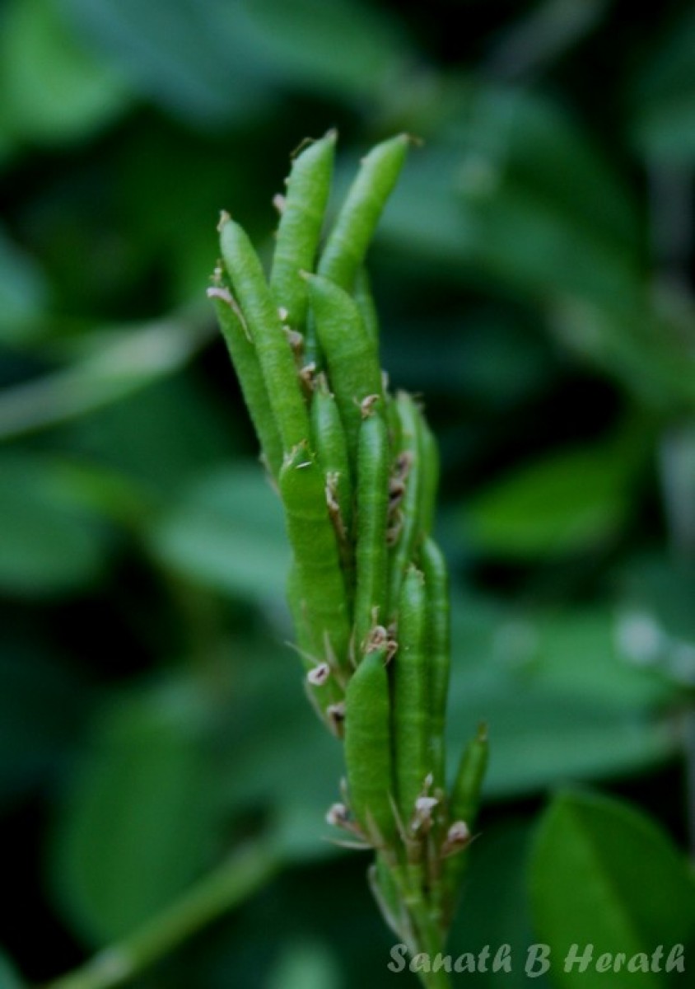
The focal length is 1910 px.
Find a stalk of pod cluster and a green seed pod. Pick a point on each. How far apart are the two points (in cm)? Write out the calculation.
Stalk of pod cluster: at (357, 529), depth ~ 13.1 cm
Green seed pod: at (410, 696), depth ~ 13.2 cm
Gap in the image plane ~ 1.2 cm
Depth gap = 13.2 - 13.1 = 0.1 cm
Total distance = sqrt(gap in the image plane**2 + depth gap**2) = sqrt(1.2**2 + 0.1**2) = 1.2 cm
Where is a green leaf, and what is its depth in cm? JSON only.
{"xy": [138, 811], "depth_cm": 24.3}
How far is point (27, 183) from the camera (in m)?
0.307
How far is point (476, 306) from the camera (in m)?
0.279
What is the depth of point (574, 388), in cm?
27.5
